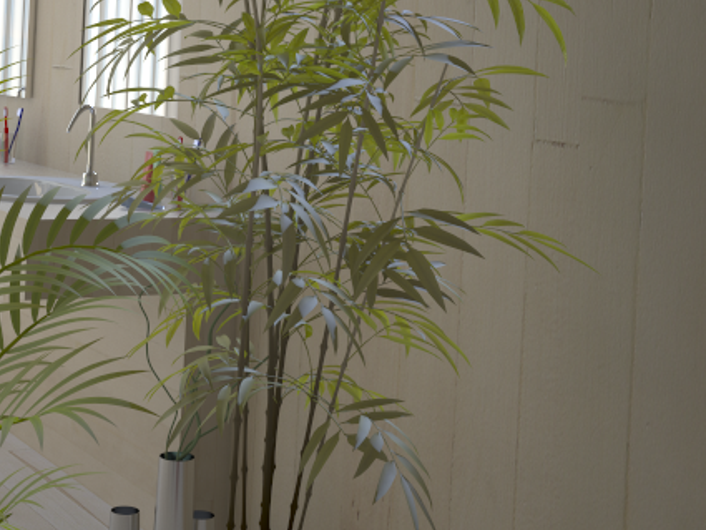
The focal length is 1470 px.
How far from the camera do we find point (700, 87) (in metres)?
2.26

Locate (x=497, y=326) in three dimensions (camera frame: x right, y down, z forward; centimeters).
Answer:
(25, 11, 269)

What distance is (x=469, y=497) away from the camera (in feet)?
9.13

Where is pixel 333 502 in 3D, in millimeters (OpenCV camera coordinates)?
(-46, 488, 3169)

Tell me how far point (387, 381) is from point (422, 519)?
0.27 meters

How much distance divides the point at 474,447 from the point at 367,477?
1.19 feet

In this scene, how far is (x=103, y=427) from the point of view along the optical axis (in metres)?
3.82

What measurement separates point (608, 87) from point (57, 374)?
2.15 meters

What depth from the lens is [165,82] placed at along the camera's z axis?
3790mm

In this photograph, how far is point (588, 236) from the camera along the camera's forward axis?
2.48 meters

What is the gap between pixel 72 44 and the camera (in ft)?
14.1

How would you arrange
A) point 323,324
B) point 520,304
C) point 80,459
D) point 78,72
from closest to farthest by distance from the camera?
point 520,304, point 323,324, point 80,459, point 78,72

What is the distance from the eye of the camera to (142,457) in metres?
3.63

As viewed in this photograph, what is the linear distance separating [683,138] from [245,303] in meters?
0.72

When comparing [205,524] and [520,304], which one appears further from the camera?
[205,524]

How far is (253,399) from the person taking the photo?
3.44 metres

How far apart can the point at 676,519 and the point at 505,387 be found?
1.40ft

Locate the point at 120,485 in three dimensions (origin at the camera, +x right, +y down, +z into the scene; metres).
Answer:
(-0.58, 0.55, 3.74)

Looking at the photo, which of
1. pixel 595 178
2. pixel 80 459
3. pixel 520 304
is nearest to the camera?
pixel 595 178

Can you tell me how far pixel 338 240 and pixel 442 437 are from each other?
2.16 feet

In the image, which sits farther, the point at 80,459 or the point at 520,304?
the point at 80,459

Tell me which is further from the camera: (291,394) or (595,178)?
(291,394)

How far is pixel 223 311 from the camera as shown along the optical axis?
3177 mm
